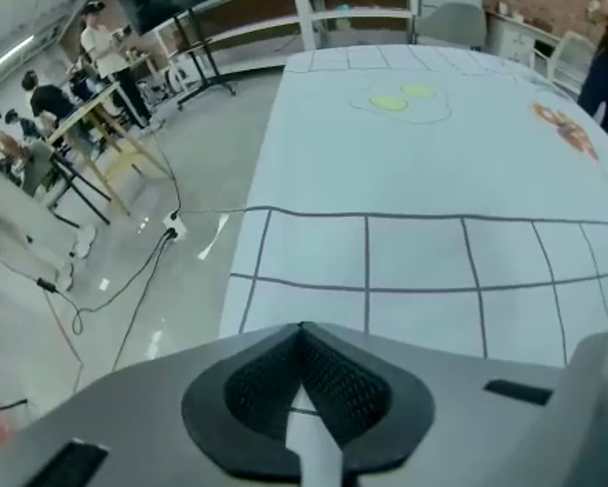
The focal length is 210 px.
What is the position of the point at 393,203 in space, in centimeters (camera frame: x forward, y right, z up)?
(14.6, 6.7, 2.9)

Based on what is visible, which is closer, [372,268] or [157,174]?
[372,268]

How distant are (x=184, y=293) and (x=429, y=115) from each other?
107.2cm

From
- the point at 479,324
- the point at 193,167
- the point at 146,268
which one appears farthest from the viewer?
the point at 193,167

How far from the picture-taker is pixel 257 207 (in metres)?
0.157

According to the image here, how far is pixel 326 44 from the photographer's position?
1.778 meters

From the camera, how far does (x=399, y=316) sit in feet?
0.403

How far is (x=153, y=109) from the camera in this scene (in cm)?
220.9

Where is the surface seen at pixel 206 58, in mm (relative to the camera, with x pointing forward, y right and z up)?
(2277, -1512, 2814)

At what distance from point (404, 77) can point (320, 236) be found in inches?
11.19

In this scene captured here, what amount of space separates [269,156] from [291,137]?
0.034m

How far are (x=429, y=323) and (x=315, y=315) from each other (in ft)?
0.244

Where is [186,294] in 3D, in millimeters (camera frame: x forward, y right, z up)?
(890, -547, -248)

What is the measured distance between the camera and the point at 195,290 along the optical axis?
2.928 feet

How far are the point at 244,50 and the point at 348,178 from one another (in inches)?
131.06

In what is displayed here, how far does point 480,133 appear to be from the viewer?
0.163 meters

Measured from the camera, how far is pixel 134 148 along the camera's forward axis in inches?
44.06

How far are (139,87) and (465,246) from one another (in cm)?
396.4

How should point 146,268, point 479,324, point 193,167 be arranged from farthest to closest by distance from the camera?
point 193,167 > point 146,268 > point 479,324

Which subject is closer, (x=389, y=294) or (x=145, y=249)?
(x=389, y=294)

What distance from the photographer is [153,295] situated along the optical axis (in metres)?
0.911

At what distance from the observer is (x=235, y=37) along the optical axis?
1968 millimetres

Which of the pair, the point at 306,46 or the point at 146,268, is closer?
the point at 146,268
